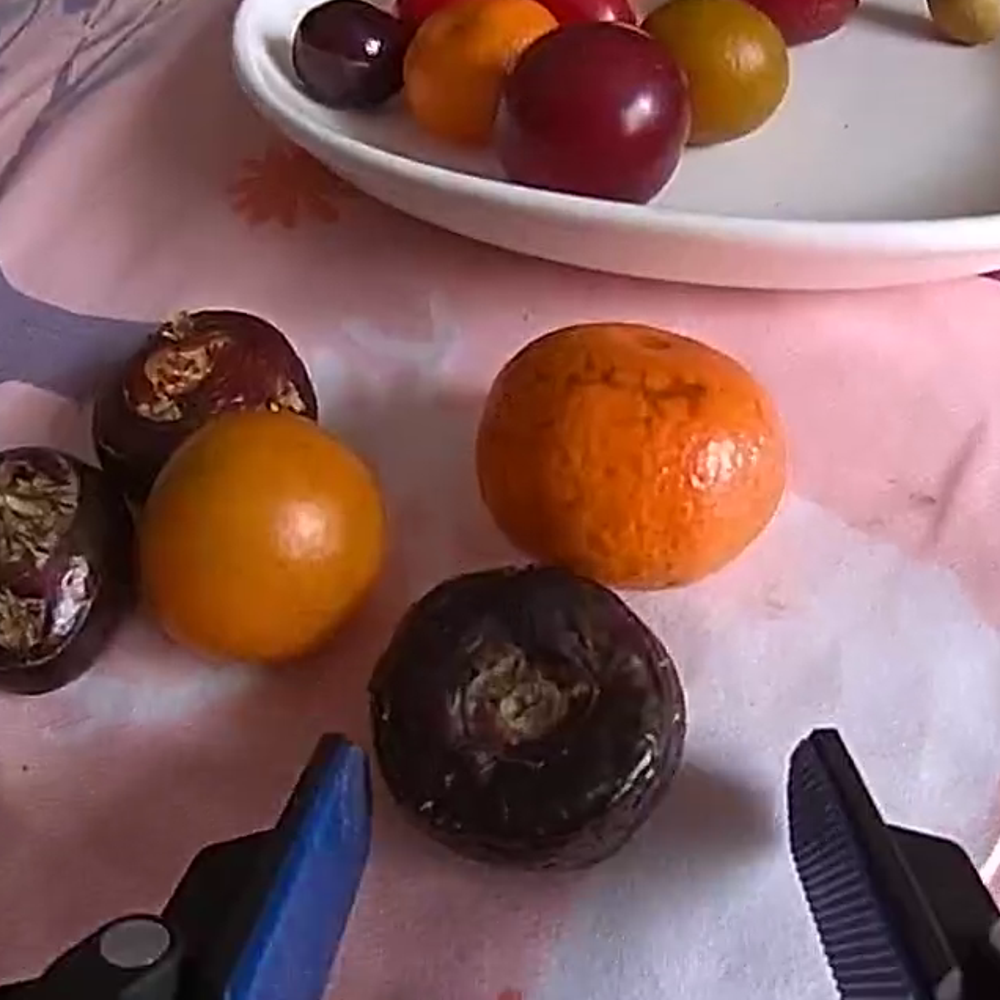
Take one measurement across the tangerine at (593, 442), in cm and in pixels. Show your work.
Real size ≈ 4.3 cm
Opposite edges: (484, 406), (776, 503)
Size in the image = √((776 - 484)² + (503 - 406)²) = 308 px
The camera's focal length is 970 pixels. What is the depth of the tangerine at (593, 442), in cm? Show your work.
Depth = focal length × real size / size in the image = 970 × 4.3 / 308 = 13.5 cm
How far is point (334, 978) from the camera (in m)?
0.114
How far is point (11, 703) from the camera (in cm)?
13.8
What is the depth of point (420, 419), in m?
0.171
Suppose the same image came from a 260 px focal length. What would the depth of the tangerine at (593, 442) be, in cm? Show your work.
Depth = focal length × real size / size in the image = 260 × 4.3 / 308 = 3.6 cm
